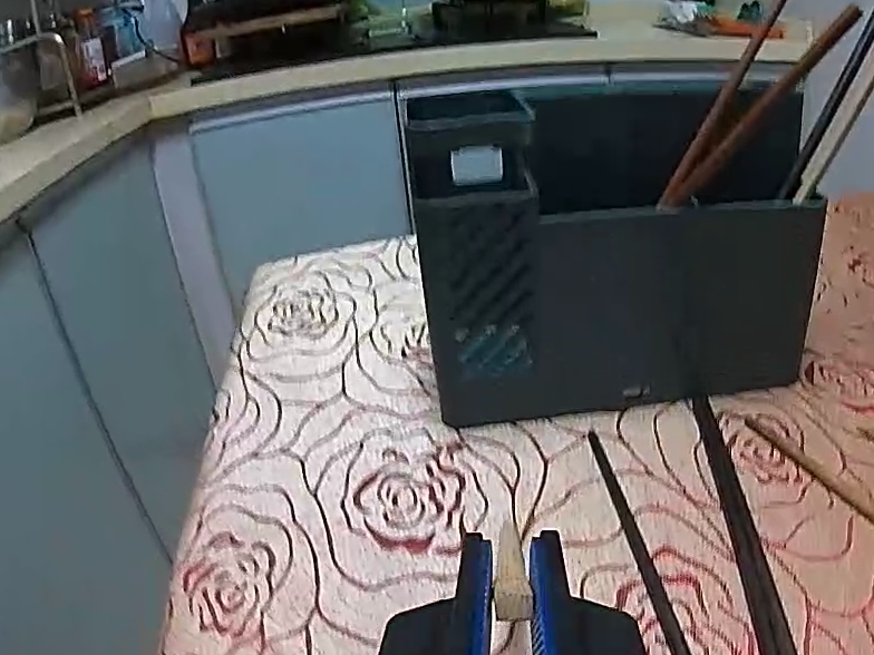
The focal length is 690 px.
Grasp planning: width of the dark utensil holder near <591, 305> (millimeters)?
148 mm
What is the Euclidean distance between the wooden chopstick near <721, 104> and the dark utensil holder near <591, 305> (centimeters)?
12.6 cm
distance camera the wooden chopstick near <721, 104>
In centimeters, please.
31.7 cm
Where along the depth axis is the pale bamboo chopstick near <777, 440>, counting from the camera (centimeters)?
33.8 cm
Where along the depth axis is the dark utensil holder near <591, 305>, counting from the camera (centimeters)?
33.5 cm
